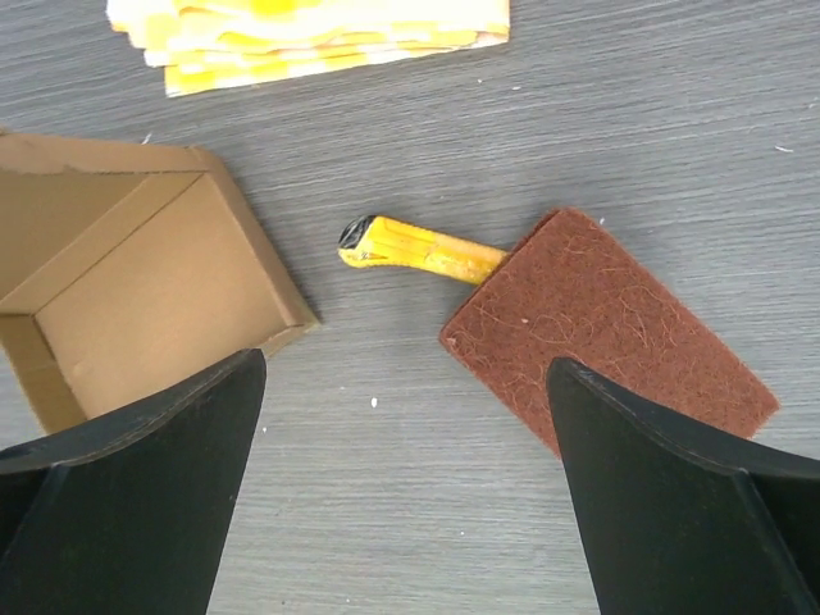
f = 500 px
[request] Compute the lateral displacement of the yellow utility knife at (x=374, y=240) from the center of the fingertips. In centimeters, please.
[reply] left 1.9
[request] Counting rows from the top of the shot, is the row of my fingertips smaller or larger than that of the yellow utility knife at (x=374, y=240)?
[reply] larger
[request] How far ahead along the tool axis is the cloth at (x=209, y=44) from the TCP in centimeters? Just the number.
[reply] 22.8
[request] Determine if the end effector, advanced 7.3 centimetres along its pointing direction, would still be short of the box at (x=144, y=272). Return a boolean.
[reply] true
